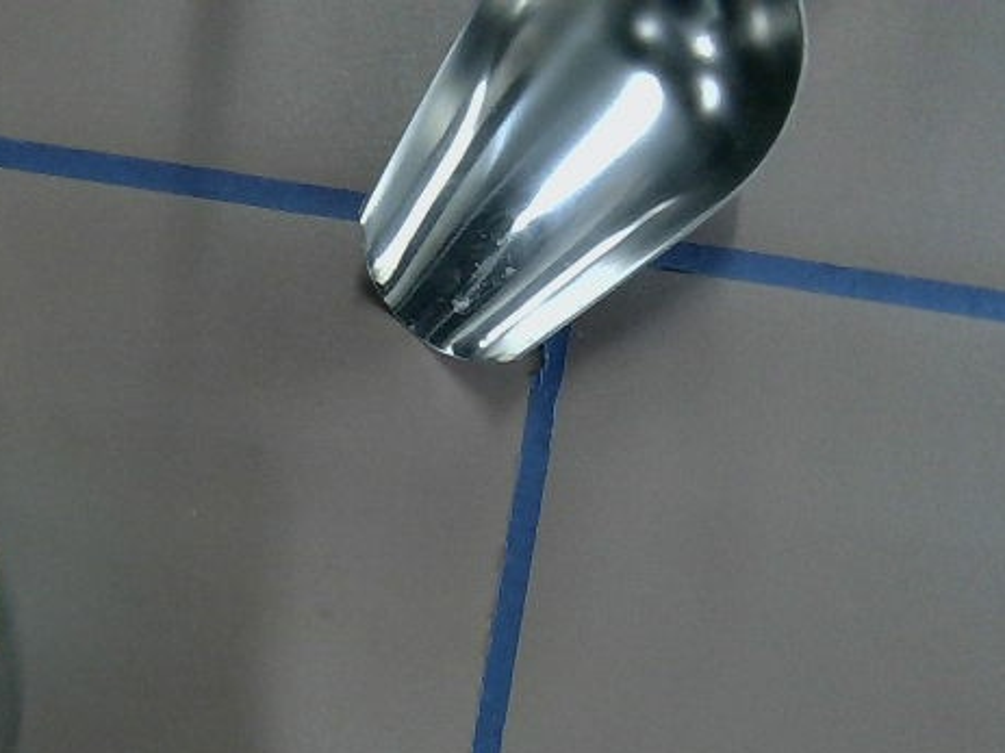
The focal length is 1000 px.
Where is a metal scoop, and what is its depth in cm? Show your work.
Location: (580, 129)
Edges: (437, 74), (700, 222)
Size in the image = √((700 - 437)² + (222 - 74)²) = 302 px
Real size ≈ 9.2 cm
Distance from the camera = focal length × real size / size in the image = 1000 × 9.2 / 302 = 30.5 cm
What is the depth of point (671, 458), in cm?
34.3
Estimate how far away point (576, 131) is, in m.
0.314
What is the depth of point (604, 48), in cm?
31.1
